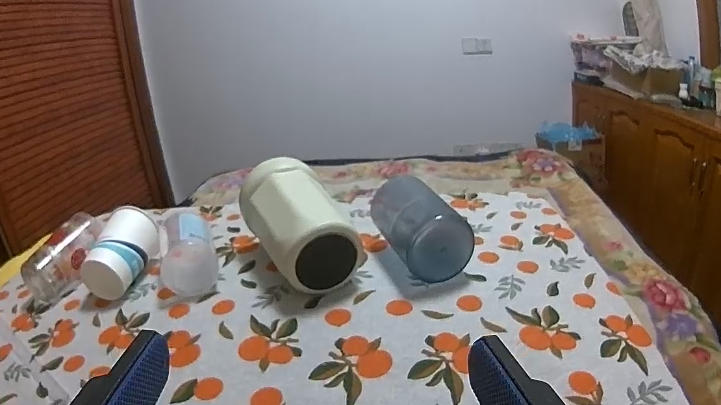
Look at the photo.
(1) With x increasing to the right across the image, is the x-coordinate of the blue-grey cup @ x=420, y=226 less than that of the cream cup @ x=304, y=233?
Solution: no
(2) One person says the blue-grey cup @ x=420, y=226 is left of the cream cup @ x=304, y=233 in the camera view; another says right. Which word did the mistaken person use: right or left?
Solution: left
